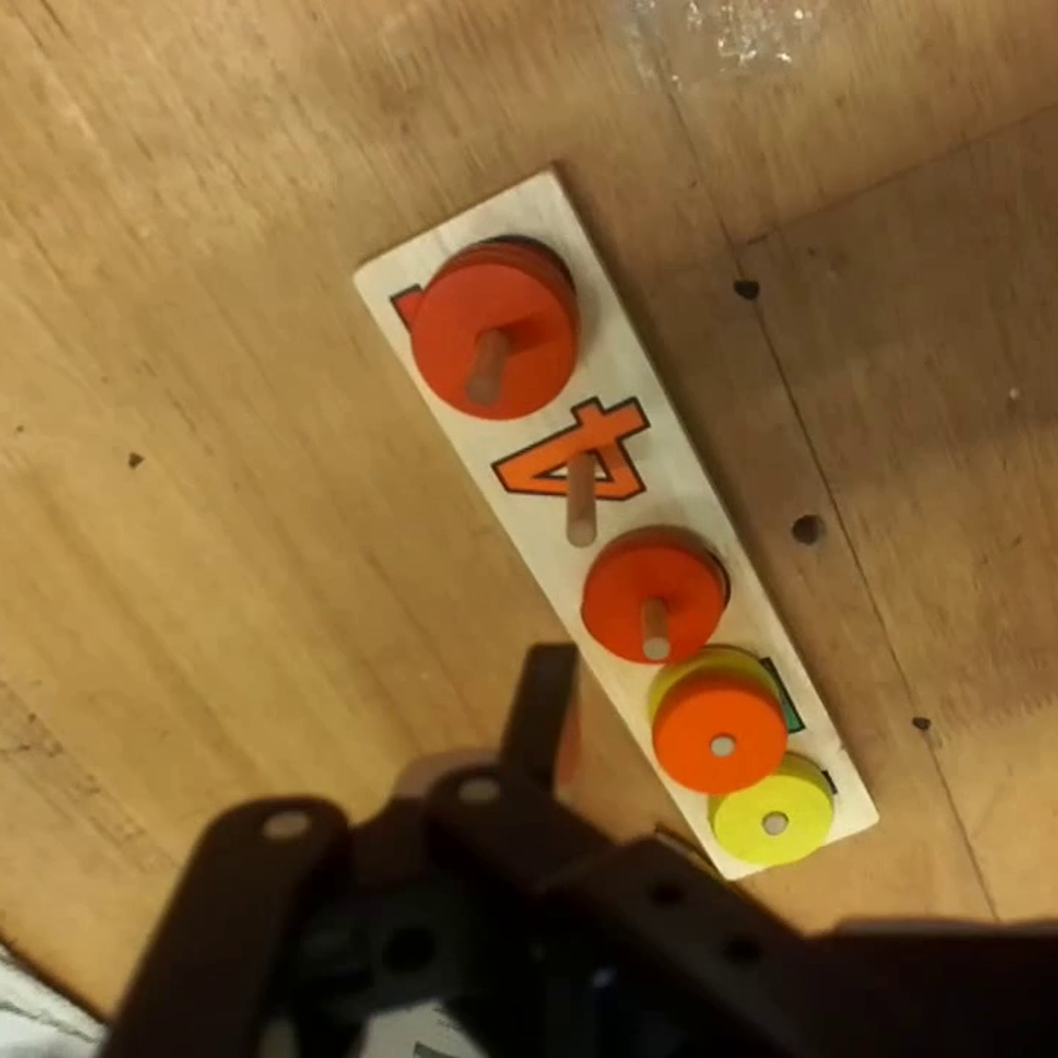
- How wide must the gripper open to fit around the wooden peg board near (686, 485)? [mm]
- 56mm
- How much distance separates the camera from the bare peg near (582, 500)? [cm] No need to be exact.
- 26cm
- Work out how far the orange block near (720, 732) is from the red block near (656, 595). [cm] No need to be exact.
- 4cm
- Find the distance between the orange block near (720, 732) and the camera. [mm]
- 288mm
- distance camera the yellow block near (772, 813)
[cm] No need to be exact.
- 31cm
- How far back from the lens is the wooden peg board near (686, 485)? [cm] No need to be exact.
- 28cm
